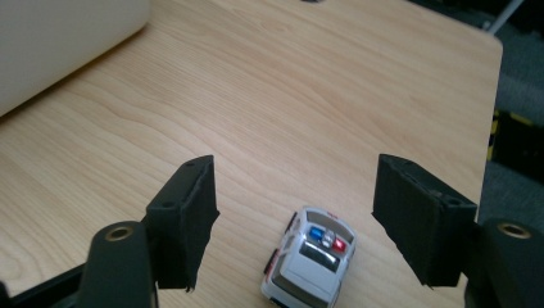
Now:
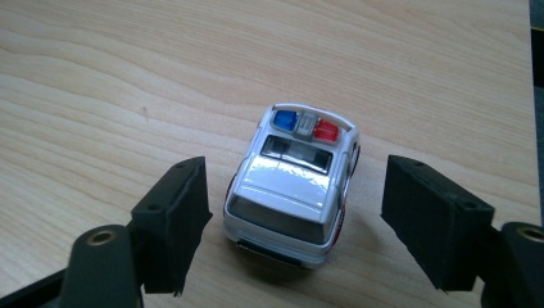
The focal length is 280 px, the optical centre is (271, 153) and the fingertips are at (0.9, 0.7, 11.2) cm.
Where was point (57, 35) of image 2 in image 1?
[150, 107]
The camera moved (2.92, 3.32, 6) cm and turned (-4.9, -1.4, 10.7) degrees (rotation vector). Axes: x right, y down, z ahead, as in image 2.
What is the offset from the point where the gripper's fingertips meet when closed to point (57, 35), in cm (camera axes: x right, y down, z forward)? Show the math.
Match in image 1: (150, 107)
Lens distortion: small
Without the rotation = (150, 107) rotated by (4.9, 1.4, -10.7) degrees = (148, 106)
Shift in x = 148 - 57 = 91 px
Pixels from centre = 148 - 271 = -123 px
Depth = (focal length * move right - pixels from centre * move ahead) / shift = (280 * 2.92 - (-123) * 6) / 91 = (817.6 - (-738)) / 91 = 1555.6 / 91 = 17.1 cm
Right of the camera ~ -13.2 cm
Down from the camera ~ -7.3 cm
Offset = (right, down, depth) - fingertips = (-13.2, -7.3, 17.1) - (0.9, 0.7, 11.2) = (-14.1, -8.0, 5.9) cm
If I closed now, would that point be between the fingertips? no
